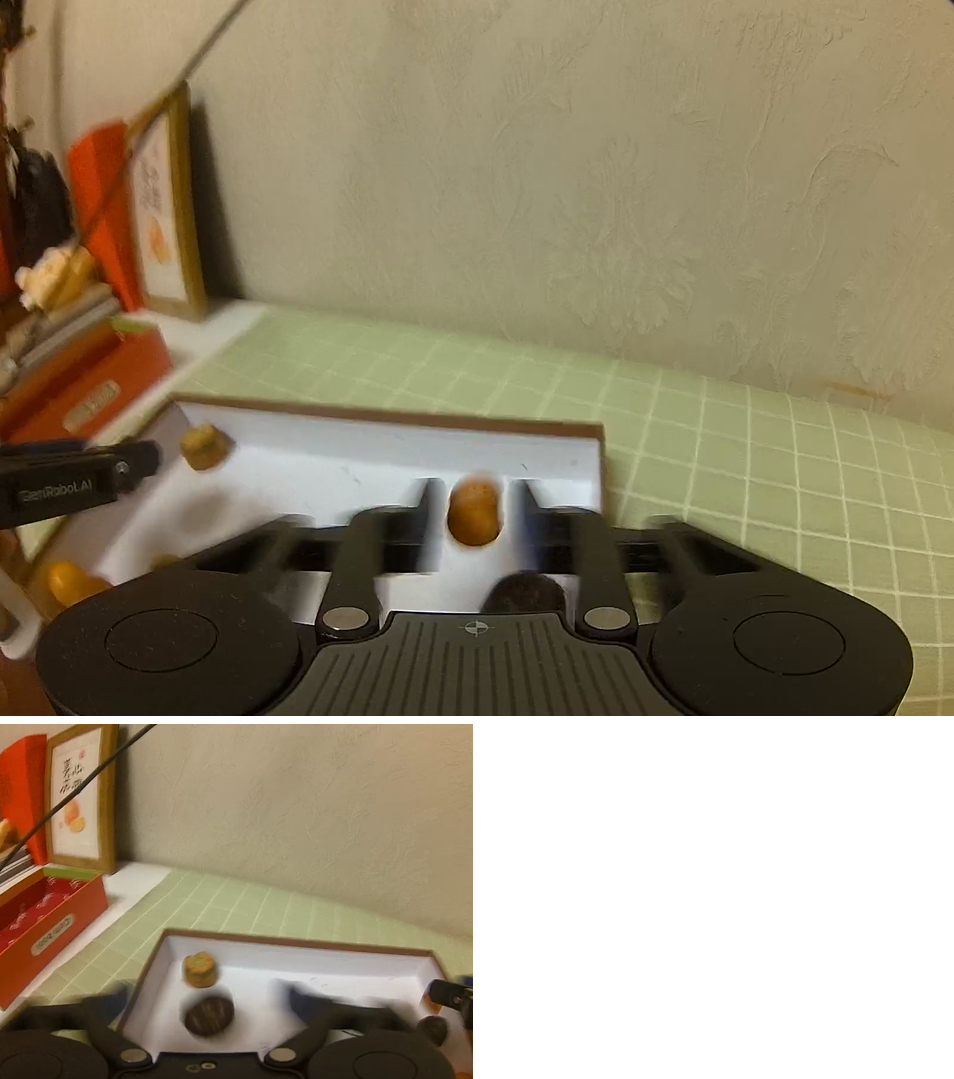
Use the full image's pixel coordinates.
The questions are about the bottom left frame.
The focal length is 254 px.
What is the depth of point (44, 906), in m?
0.390
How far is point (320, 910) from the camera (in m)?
0.364
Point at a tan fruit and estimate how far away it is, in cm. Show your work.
Pixel: (200, 973)
Endpoints: (198, 953), (202, 988)
Size in pixels = √((202 - 198)² + (988 - 953)²) = 35 px
Physical size ≈ 3.6 cm
Distance from the camera = focal length · physical size / size in pixels = 254 · 3.6 / 35 = 26.1 cm
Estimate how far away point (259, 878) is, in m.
0.454
